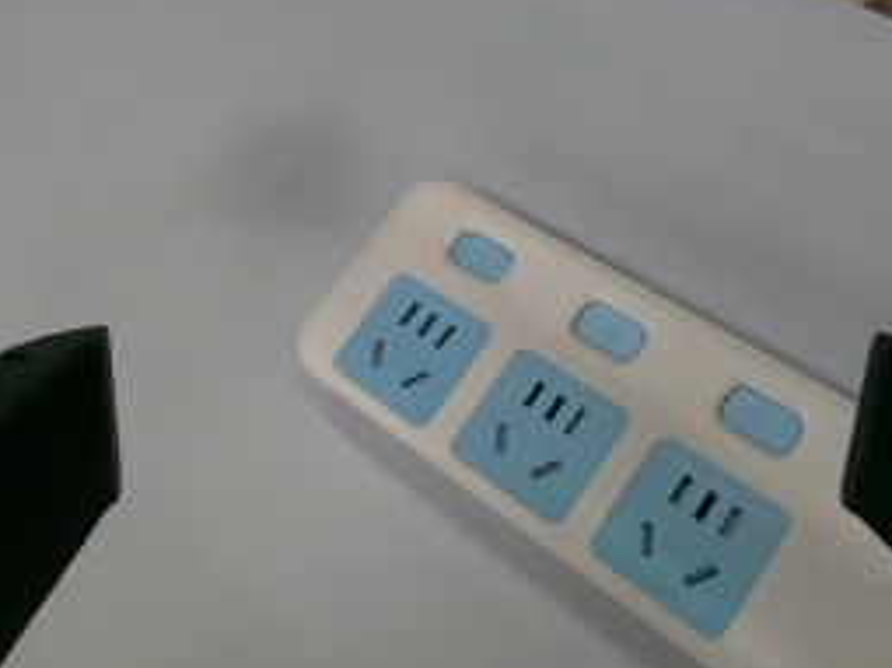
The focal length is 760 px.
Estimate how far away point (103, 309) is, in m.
0.276
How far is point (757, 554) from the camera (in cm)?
17.0
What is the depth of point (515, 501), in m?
0.187
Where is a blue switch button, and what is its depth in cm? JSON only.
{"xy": [753, 417], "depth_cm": 18.1}
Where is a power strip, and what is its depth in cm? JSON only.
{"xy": [645, 442], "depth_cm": 18.5}
